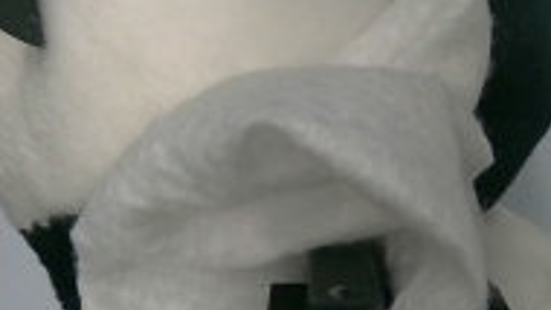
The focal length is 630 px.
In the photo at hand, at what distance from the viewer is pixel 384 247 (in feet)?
0.287

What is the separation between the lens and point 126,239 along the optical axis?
3.70 inches

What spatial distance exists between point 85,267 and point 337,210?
0.044 metres

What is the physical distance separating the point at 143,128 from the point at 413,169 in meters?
0.040

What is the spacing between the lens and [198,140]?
0.266 feet

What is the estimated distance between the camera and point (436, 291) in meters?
0.075

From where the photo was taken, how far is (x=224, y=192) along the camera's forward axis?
87 mm

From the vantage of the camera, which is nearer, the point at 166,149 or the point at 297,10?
the point at 166,149

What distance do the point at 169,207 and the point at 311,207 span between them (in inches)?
0.79

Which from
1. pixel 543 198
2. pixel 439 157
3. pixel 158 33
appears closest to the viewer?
pixel 439 157

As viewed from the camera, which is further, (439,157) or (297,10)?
(297,10)

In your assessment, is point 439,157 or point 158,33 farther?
point 158,33

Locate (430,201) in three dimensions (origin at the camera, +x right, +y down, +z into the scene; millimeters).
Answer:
(19, 6, 75)

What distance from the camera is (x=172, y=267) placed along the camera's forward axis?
0.099m

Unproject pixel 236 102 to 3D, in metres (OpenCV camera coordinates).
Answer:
(-0.005, -0.006, 0.080)

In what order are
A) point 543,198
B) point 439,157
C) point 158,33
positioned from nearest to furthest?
1. point 439,157
2. point 158,33
3. point 543,198

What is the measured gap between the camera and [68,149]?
0.112m

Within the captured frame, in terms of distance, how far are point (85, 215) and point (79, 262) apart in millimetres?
12

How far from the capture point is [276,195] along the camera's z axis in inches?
3.44

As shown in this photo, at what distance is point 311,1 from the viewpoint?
11.1cm

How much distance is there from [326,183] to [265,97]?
1.4 centimetres

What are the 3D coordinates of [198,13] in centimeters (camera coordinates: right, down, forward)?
(-1.3, -2.4, 10.9)
